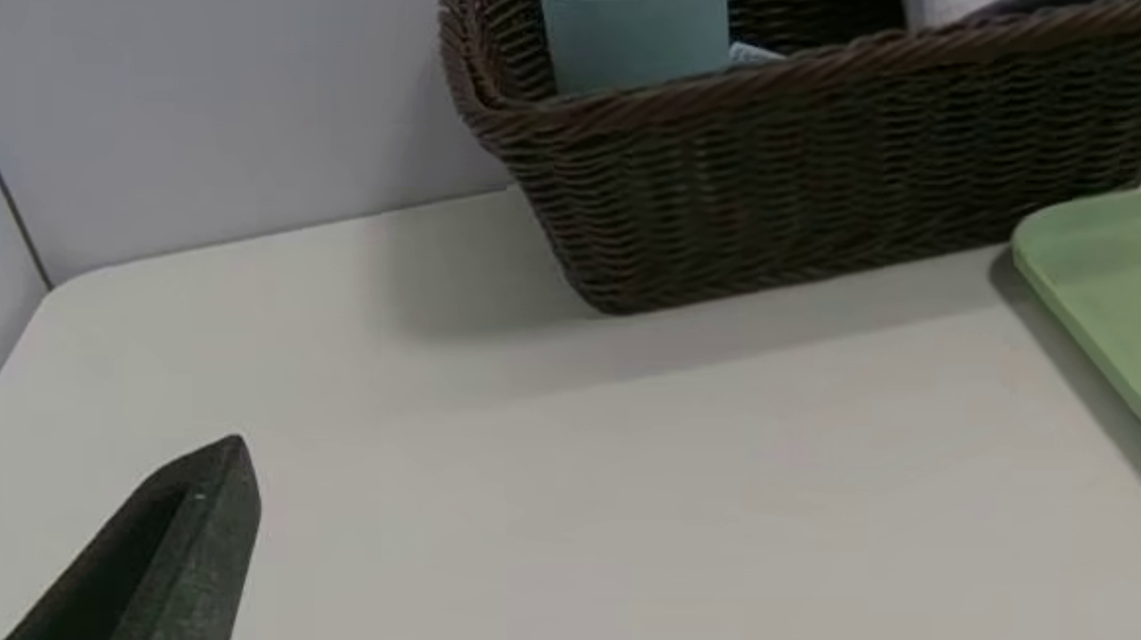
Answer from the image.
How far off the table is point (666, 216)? 4.6cm.
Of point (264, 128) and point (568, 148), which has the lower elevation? Point (264, 128).
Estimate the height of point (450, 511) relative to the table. 0.0cm.
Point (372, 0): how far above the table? 9.8cm.
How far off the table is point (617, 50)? 10.0cm.
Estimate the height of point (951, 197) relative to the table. 2.8cm.
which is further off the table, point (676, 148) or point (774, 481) Point (676, 148).
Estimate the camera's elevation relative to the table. 24.6cm.
